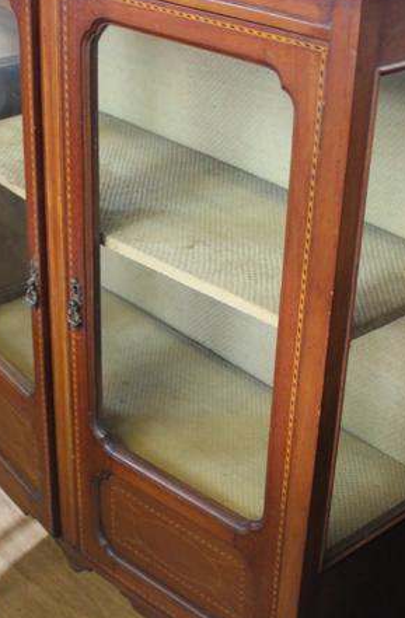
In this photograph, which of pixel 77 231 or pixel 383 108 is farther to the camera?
pixel 77 231

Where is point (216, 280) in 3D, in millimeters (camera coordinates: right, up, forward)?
(15, 30, 1064)

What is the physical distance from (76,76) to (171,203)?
0.65ft

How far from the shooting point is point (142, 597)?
1308 mm

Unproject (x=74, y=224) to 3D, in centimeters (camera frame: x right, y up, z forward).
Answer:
(-14, 9, 113)

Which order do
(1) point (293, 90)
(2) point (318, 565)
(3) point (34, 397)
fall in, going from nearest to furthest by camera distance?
(1) point (293, 90) < (2) point (318, 565) < (3) point (34, 397)

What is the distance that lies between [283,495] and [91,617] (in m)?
0.89

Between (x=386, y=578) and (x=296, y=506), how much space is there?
0.87 ft

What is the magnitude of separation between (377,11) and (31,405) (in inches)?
31.0

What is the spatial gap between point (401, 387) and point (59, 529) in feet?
1.77

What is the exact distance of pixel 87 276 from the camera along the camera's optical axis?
1155mm

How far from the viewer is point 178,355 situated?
1.37 metres

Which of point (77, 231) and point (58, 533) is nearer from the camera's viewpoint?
point (77, 231)

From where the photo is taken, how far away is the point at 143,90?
112 cm

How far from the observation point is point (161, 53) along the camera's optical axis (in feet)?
3.43

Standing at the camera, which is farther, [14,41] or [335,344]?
[14,41]

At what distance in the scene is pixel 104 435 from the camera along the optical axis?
126 cm

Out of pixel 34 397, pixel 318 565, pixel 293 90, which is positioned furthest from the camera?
pixel 34 397

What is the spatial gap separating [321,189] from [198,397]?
51 cm

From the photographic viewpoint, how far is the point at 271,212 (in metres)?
1.07

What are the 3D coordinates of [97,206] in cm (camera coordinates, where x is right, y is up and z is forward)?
(-12, 11, 111)

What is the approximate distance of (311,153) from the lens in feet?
2.81

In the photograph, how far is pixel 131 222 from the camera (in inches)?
44.8
